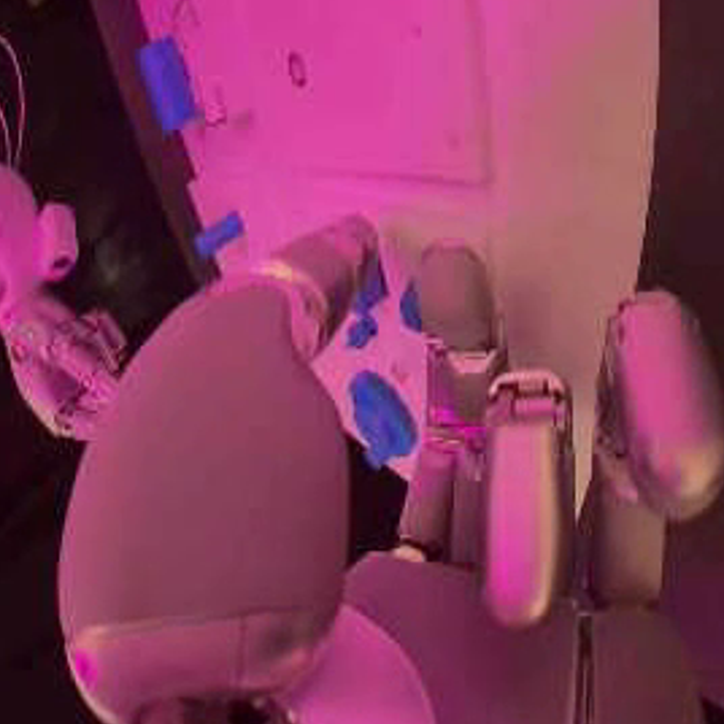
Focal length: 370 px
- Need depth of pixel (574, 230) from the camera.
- 101 mm
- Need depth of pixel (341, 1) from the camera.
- 108 mm
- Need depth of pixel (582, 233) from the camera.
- 99 mm
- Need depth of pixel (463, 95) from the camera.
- 98 mm
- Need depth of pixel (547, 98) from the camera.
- 86 mm
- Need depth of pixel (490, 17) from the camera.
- 83 mm
